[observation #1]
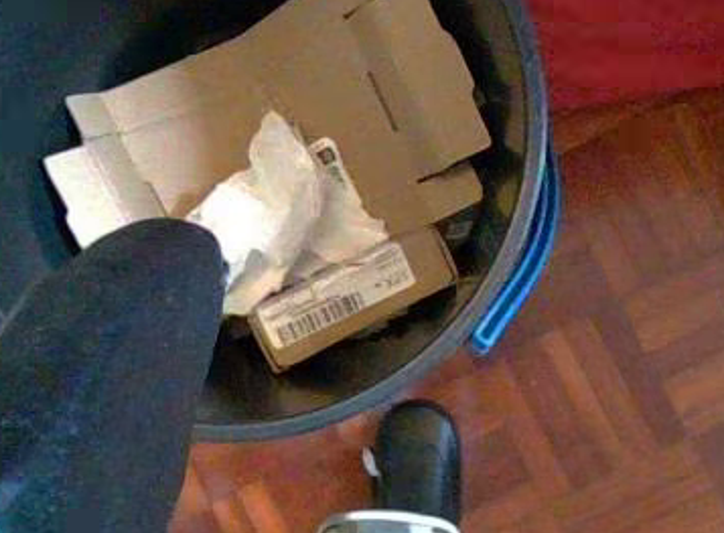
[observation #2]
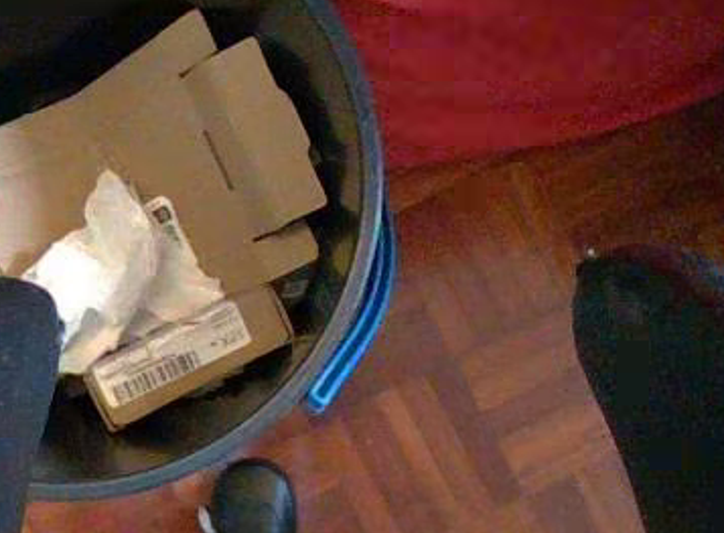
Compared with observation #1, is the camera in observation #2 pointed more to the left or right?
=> right
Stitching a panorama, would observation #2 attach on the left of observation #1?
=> no
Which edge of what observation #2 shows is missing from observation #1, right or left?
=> right
